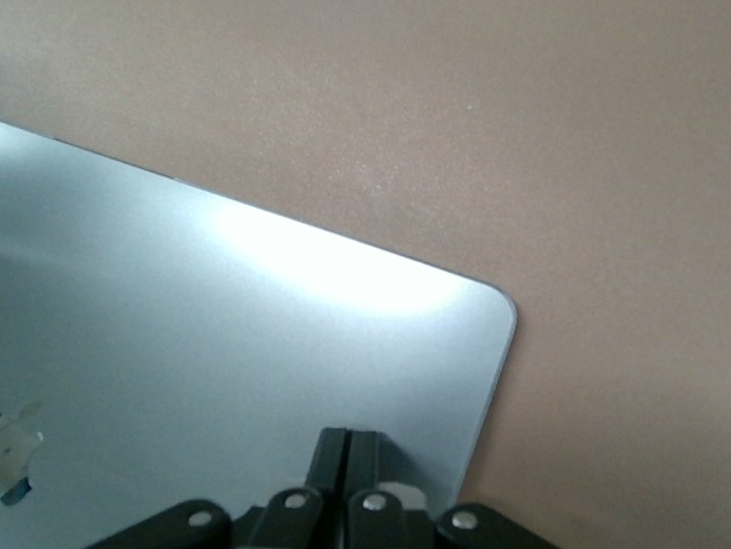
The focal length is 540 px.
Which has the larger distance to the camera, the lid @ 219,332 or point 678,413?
The lid @ 219,332
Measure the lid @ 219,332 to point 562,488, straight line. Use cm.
11.7 cm
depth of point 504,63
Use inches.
6.8 in
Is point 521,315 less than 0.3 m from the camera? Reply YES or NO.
YES
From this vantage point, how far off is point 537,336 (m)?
0.165 m
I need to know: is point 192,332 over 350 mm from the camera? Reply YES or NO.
NO
